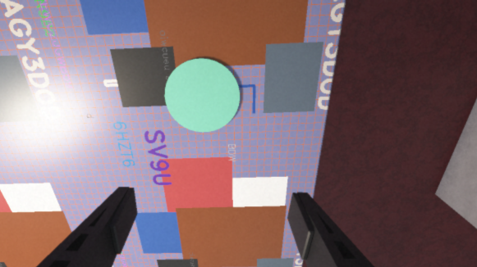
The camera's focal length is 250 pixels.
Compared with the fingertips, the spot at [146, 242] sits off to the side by 11.8 cm to the left.
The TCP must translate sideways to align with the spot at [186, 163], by 4.2 cm to the left.
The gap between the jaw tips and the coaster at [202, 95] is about 21.3 cm.
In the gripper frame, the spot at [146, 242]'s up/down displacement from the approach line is 26.2 cm down.
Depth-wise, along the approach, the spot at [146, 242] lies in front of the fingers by 21.9 cm.
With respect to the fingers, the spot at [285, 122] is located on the right.
